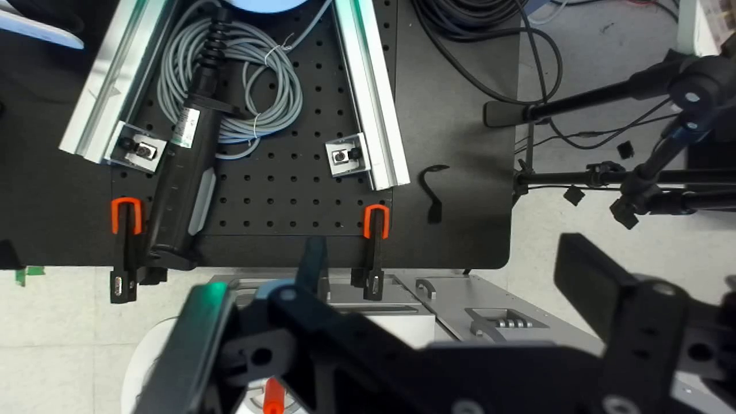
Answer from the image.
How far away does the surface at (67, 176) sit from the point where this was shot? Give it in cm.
62.3

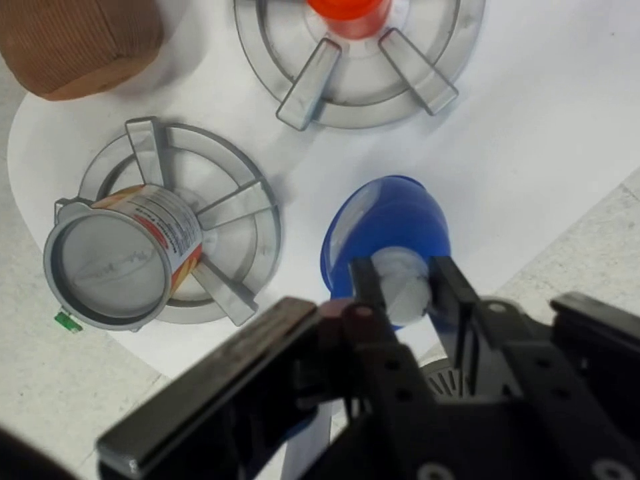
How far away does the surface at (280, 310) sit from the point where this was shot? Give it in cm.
12.5

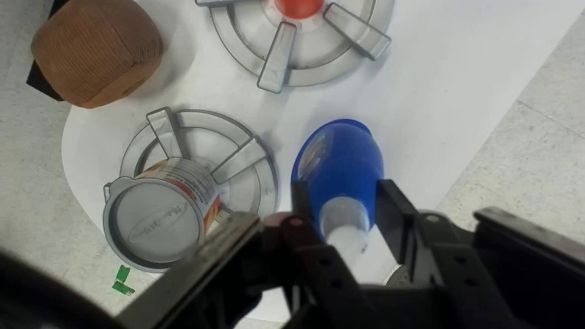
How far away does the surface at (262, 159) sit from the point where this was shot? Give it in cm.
27.1

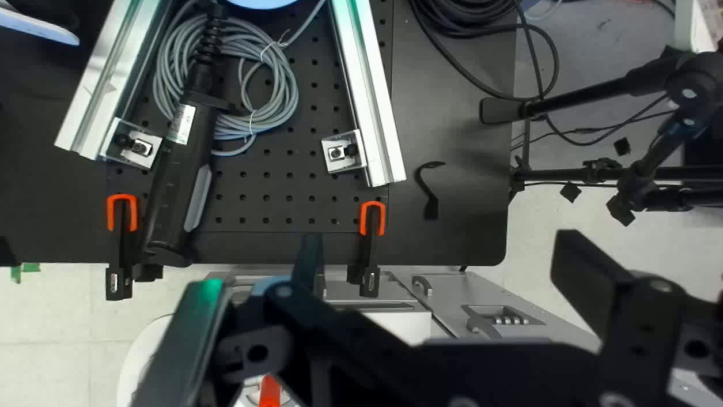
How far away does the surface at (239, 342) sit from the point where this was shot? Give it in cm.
11.0

